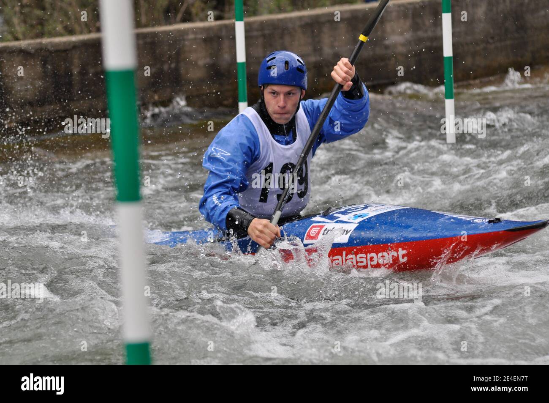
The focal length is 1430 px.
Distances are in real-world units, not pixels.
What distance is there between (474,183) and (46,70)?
611 centimetres

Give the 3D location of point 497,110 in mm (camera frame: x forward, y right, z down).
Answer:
(16828, 2618, -1065)

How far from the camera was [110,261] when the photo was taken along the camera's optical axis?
850cm

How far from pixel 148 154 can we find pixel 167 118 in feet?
5.70

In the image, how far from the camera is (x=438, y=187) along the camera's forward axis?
1213cm

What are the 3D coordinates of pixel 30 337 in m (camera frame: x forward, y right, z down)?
(6.37, -1.08, 0.60)

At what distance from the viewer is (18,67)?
1602 centimetres

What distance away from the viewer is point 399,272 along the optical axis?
7.44 metres

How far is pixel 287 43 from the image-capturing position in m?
17.9

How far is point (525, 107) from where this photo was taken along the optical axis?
16.9 meters

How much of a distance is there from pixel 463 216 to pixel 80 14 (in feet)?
38.4

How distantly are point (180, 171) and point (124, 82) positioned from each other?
10.8 meters

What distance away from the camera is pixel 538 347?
19.0 ft

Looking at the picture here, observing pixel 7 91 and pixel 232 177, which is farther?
pixel 7 91

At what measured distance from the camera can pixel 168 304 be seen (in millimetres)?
7074

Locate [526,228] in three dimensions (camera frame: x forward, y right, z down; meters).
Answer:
(6.75, 1.19, 0.13)

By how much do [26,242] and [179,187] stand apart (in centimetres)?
427

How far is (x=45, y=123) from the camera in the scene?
16250 millimetres

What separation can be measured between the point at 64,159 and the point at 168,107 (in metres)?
2.50

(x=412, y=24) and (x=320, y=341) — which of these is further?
(x=412, y=24)
